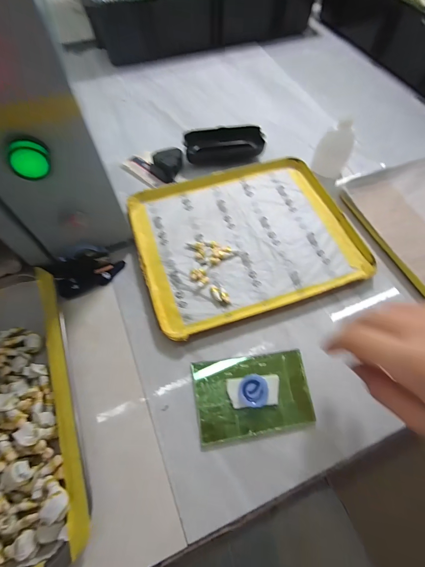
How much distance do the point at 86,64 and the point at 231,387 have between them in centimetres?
60.8

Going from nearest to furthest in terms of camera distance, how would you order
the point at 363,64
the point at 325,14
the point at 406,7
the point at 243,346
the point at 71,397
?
the point at 71,397
the point at 243,346
the point at 406,7
the point at 363,64
the point at 325,14

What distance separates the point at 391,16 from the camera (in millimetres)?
464

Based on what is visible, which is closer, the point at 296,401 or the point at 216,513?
the point at 216,513

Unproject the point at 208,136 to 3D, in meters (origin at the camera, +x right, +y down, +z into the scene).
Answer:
(-0.006, -0.207, 0.390)

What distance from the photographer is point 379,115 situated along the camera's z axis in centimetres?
43.1

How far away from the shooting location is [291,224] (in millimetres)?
341

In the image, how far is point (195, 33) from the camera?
50.4 cm

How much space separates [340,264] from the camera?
1.027 ft

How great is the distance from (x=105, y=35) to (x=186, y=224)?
40.1 cm

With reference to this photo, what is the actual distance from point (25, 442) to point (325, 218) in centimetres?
37.1

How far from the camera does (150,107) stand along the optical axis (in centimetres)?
45.5

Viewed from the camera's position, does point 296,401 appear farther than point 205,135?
No

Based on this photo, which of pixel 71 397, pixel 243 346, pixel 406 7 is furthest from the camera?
pixel 406 7

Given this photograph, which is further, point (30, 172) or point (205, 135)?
point (205, 135)

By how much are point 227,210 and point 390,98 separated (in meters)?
0.354

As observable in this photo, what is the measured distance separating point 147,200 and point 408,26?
0.506 metres

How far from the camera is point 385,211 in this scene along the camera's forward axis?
34.7 centimetres

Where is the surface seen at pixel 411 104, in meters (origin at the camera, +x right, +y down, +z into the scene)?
(0.319, -0.285, 0.442)

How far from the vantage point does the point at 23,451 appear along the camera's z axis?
0.713 ft

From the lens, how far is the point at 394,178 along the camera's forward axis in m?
0.369

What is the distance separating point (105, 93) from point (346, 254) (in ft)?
1.509

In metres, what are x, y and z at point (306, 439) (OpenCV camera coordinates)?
(0.080, 0.133, 0.235)
